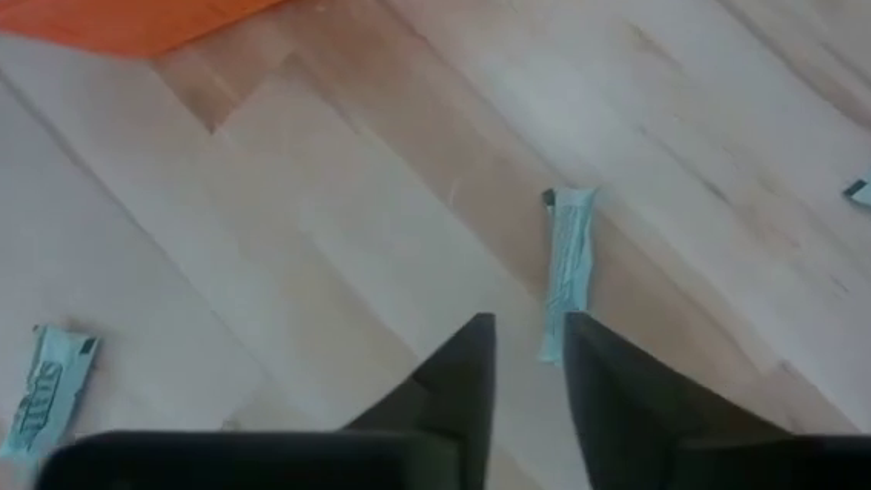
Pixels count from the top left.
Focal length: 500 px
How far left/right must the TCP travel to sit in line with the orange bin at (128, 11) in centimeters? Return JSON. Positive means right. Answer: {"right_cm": -12}
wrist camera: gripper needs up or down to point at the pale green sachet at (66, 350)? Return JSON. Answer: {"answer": "down"}
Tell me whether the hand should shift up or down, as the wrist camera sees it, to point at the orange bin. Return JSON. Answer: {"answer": "up"}
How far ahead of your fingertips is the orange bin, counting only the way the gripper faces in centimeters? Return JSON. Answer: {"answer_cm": 7}
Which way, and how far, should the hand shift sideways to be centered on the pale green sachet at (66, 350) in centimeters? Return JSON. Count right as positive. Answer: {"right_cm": -16}
